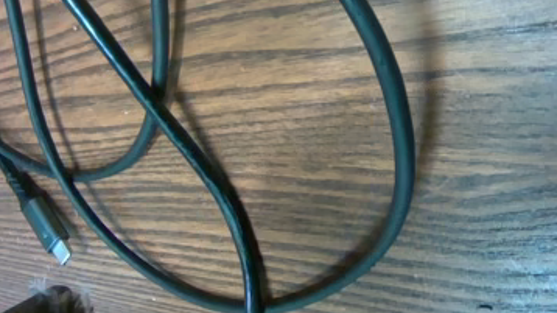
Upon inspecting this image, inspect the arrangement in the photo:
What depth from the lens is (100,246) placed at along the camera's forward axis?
204mm

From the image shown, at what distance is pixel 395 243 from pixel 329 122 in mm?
33

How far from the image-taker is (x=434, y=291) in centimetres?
11.7

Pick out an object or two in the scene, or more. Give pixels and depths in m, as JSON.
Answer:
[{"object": "small plug", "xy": [52, 232], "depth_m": 0.209}]

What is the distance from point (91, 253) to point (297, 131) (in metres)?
0.123

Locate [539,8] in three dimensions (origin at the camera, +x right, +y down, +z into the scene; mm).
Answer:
(46, -26, 83)

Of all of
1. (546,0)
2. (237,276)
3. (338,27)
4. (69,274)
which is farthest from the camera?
(69,274)

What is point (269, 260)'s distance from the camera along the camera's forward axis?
5.85 inches

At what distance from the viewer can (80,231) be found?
0.210 meters

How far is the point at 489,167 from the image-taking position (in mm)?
98

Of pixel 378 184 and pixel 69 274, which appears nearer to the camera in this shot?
pixel 378 184

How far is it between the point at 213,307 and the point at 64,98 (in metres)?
0.088

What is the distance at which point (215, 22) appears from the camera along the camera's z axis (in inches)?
5.10

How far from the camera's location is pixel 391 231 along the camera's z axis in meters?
0.115

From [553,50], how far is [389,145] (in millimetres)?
40

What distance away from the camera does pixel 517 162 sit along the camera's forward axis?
0.311 feet

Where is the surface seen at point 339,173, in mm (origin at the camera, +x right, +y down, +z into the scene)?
(15, 4, 122)

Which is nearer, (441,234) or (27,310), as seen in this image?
(27,310)
